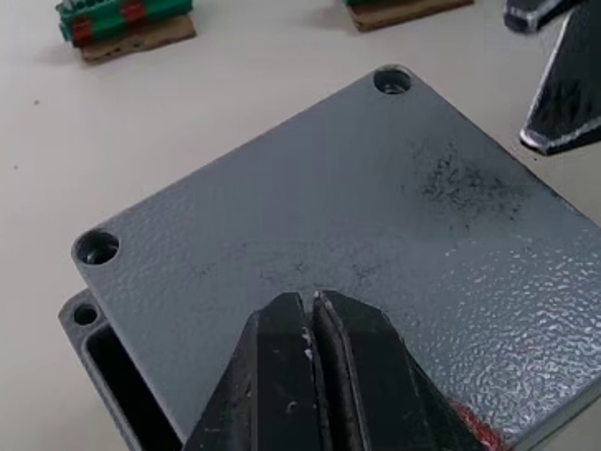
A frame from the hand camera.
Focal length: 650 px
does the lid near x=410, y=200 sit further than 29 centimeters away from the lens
no
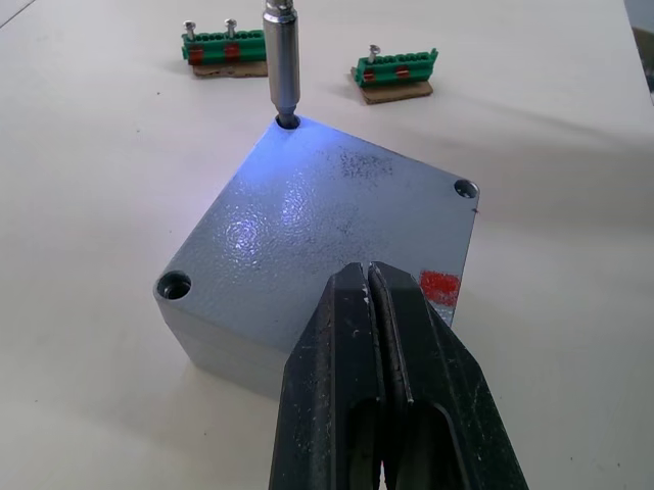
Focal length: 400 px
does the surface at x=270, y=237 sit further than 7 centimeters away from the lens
yes
